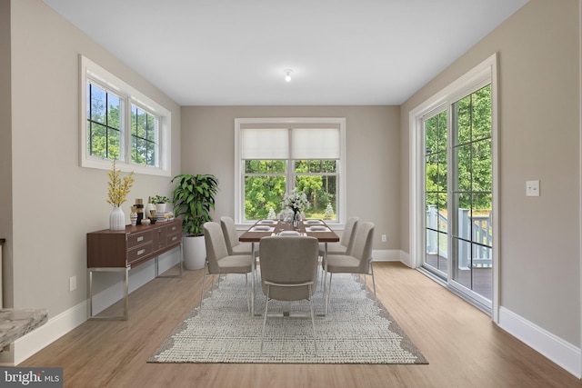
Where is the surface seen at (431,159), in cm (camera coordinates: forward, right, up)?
(508, 206, 51)

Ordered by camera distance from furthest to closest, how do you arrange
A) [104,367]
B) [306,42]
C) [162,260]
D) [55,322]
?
[162,260] → [306,42] → [55,322] → [104,367]

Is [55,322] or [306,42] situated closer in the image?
[55,322]

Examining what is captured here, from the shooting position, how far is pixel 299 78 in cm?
460

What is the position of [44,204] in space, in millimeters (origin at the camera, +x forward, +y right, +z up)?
(2771, -1979, -87)

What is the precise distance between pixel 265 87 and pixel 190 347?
359 centimetres

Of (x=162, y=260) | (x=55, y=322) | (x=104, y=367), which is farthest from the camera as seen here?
(x=162, y=260)

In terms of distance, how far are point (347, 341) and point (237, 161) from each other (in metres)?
3.93

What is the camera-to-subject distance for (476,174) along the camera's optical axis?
3773mm

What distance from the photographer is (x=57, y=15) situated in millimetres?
2936

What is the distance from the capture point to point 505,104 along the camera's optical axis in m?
3.09

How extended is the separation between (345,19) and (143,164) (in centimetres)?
327

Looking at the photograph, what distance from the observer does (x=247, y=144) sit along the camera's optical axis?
6.06 meters

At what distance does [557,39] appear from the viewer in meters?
2.46

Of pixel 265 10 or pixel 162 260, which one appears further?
pixel 162 260

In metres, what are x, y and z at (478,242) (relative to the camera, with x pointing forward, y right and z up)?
(3.76, 2.04, -0.52)

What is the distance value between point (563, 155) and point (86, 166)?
3966 millimetres

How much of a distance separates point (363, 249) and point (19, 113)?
3119 millimetres

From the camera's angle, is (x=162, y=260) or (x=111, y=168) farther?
(x=162, y=260)

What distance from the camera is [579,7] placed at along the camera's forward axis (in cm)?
226

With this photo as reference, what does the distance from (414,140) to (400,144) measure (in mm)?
564

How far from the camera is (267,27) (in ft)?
10.5

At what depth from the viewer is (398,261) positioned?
5.96m
